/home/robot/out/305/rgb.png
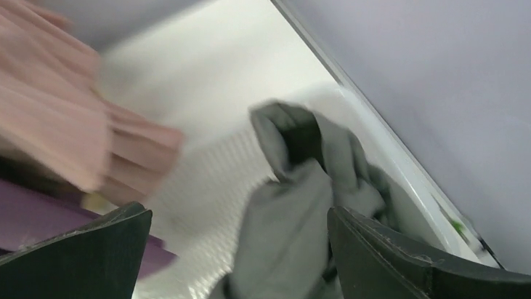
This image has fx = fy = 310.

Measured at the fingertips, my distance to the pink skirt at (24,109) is fifteen centimetres.
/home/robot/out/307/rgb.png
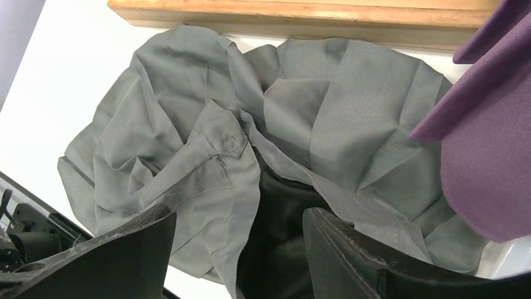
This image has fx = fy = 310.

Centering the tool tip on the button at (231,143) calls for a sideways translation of one centimetre left.
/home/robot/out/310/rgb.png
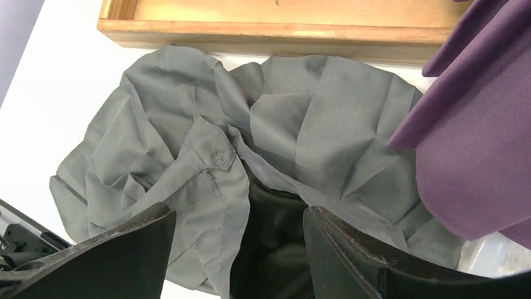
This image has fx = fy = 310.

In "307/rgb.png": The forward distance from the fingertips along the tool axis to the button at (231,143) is seventeen centimetres.
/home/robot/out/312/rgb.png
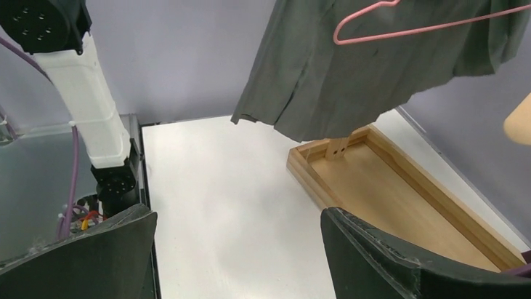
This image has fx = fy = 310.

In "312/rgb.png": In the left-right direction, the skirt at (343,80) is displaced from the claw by fifteen centimetres right.
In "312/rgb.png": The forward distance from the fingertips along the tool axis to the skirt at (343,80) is thirty-two centimetres.
